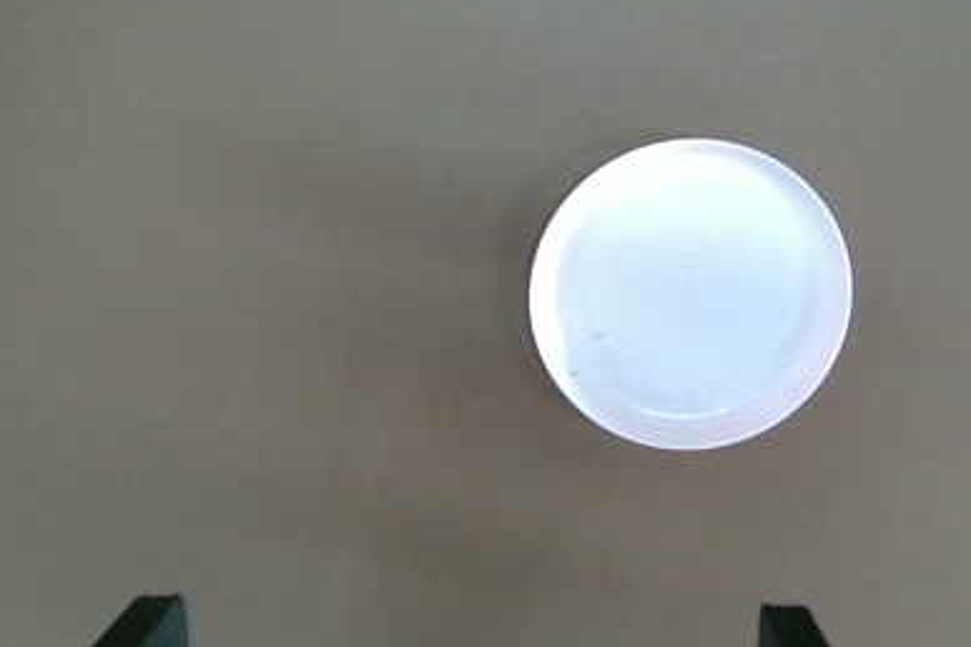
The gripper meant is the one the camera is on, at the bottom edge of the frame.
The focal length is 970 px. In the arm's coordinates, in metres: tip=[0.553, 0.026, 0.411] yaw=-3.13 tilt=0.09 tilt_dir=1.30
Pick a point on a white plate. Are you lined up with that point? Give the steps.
White plate: pixel (693, 269)
Where the gripper would land: (538, 229)
Offset right in the picture ~ 0.092 m
Offset up in the picture ~ -0.025 m
Picture right, in the arm's axes = (cos(yaw), sin(yaw)) = (cos(-3.13), sin(-3.13)) = (-1.000, -0.012)
Picture up, in the arm's axes = (-sin(yaw), cos(yaw)) = (0.012, -1.000)
Move = offset right * picture right + offset up * picture up = 0.092 * (-1.000, -0.012) + (-0.025) * (0.012, -1.000) = (-0.092, 0.024) m
New position = tip + move = (0.553, 0.026) + (-0.092, 0.024) = (0.461, 0.050) m
Length of the move = sqrt((-0.092)**2 + 0.024**2) = 0.095 m
Lined up (within 0.02 m)? 0.095 >= 0.02, so no
